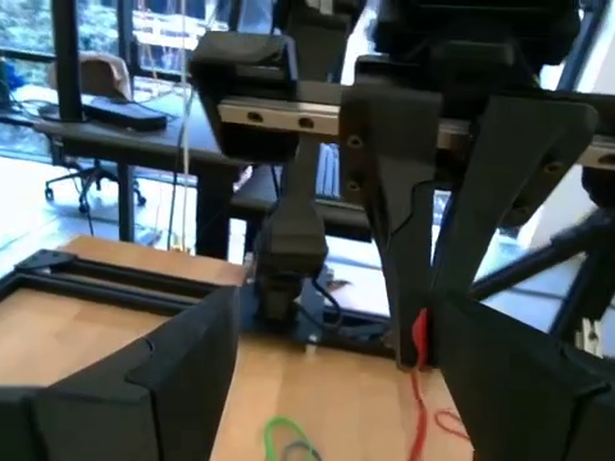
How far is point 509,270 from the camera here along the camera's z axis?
1.598 ft

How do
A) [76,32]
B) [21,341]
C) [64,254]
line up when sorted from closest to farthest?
[21,341] < [64,254] < [76,32]

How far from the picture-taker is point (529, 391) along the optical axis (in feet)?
0.228

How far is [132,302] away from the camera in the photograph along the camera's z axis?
55.6cm

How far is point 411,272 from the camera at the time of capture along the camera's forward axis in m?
0.120

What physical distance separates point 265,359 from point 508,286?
300 millimetres

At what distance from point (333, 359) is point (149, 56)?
10.142ft

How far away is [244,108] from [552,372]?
11.6 centimetres

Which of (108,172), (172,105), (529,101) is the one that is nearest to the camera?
(529,101)

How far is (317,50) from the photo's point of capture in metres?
0.451

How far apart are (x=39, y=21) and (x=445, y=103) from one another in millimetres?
3810

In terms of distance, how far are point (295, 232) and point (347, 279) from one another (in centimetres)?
23.0

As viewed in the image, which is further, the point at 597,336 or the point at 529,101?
the point at 597,336

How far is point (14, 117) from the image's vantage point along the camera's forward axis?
1.642 meters

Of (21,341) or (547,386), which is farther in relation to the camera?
(21,341)

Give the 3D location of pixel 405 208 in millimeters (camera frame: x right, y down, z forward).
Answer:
(29, -7, 124)

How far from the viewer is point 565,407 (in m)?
0.062

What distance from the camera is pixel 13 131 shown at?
3213mm

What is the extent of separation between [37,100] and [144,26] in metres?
1.313

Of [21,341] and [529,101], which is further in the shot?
[21,341]

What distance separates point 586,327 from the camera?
1.622ft

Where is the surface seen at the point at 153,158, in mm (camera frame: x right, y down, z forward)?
(-312, -146, 821)

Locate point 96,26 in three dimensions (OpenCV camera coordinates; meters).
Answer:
(-1.559, -1.510, 2.979)
